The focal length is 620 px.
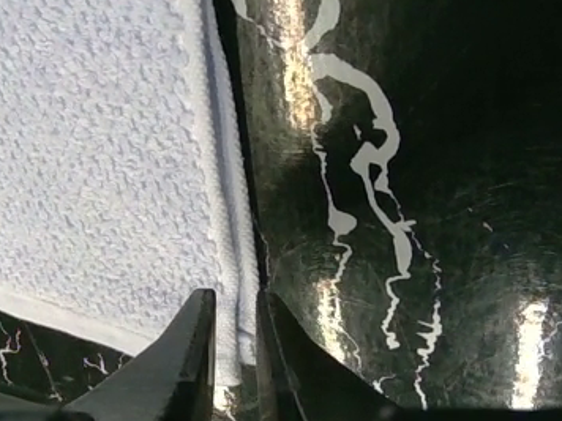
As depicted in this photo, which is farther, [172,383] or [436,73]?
[436,73]

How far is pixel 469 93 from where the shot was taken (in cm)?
12.3

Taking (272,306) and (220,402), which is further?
(220,402)

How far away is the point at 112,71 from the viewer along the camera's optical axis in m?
0.145

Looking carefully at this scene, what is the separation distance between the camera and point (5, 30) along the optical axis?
0.149 m

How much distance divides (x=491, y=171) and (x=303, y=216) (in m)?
0.045

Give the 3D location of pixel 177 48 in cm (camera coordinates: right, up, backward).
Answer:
(-2.3, 3.6, -13.6)

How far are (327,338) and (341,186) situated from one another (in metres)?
0.050

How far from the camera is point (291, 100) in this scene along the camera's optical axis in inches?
5.40

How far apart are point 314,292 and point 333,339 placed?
1.7 cm

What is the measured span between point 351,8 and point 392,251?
5.8 cm

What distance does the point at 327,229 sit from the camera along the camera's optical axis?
15.3 cm

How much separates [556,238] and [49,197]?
13.2 cm

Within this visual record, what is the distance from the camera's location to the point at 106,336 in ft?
0.662

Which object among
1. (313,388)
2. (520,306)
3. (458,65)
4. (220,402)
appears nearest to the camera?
(313,388)

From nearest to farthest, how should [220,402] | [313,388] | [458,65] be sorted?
[313,388], [458,65], [220,402]

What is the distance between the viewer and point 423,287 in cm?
15.2

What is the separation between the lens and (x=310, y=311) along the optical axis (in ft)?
0.557

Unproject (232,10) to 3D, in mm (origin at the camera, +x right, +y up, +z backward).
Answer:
(-10, 42, -131)

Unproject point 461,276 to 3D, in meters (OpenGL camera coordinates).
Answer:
(0.042, -0.015, -0.146)

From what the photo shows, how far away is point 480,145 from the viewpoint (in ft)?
0.418

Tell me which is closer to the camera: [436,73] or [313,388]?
[313,388]
